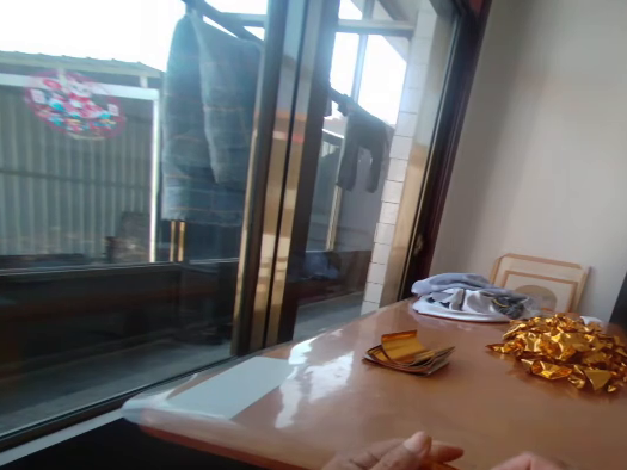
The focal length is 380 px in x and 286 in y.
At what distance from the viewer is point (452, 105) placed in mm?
1659

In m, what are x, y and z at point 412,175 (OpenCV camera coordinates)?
(0.444, -0.386, 1.881)

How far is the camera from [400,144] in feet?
6.36

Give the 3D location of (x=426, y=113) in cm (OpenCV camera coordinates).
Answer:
(47.8, -71.1, 175.9)

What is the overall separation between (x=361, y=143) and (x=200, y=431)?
291.7cm

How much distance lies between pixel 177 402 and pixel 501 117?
189.9 centimetres

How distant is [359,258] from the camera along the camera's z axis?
248.5 centimetres

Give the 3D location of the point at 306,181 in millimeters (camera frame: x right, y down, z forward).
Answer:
(-7, -178, 1125)

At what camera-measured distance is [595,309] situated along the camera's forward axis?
142.7 cm

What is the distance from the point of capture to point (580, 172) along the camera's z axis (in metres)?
1.49

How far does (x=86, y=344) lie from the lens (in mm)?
2329

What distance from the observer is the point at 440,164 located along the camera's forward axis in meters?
1.77

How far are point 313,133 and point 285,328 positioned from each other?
2.356ft

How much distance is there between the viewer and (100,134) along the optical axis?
2.44m

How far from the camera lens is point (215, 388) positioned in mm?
688
